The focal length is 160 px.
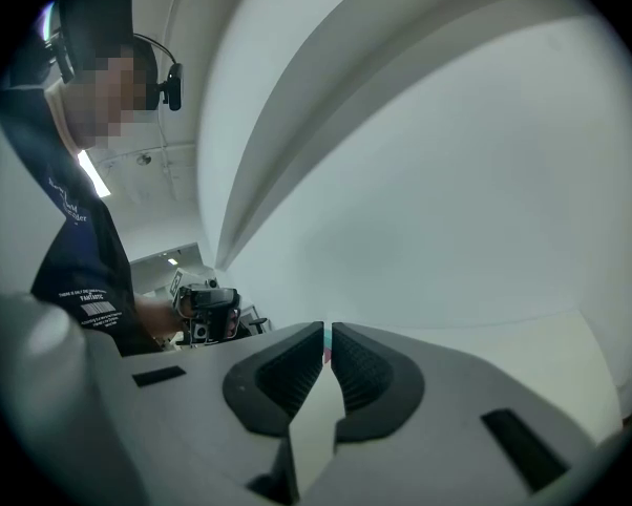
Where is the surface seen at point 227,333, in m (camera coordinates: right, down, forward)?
(-0.173, 0.157, 0.272)

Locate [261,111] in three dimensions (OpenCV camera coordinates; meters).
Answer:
(-0.148, -0.368, 0.320)

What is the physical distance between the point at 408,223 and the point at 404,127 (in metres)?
0.207

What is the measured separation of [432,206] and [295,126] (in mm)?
464

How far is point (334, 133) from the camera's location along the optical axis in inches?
14.47

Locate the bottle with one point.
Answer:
[327, 344]

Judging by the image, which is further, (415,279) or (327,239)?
(327,239)

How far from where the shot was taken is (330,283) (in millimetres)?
584

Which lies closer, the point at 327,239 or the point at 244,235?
the point at 327,239

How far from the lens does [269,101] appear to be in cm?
29.5

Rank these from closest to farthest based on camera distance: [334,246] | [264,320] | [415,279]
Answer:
[415,279] < [334,246] < [264,320]

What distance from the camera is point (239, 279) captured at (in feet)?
6.134

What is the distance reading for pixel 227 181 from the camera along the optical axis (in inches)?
26.35

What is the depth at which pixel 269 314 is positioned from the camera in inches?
53.72

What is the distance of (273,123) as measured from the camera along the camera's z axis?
377 millimetres

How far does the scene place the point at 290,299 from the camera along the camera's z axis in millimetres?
898

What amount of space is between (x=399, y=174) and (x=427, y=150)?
7.7 cm

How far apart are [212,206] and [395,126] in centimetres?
139.4
